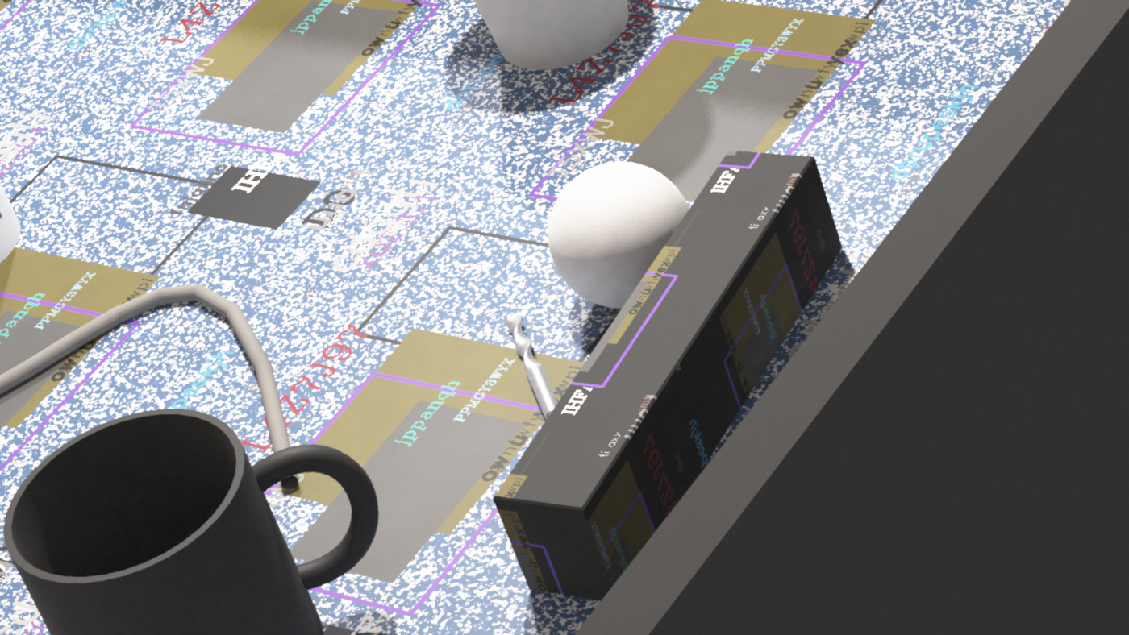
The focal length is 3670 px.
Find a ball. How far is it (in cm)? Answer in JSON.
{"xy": [612, 229], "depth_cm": 139.5}
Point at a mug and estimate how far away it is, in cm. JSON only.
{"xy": [156, 505], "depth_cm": 134.5}
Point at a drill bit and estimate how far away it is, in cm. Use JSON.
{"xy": [532, 367], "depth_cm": 141.0}
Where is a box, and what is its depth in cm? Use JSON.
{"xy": [669, 374], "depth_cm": 131.8}
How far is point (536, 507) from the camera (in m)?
1.284
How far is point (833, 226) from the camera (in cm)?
141.5
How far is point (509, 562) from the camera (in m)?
1.335
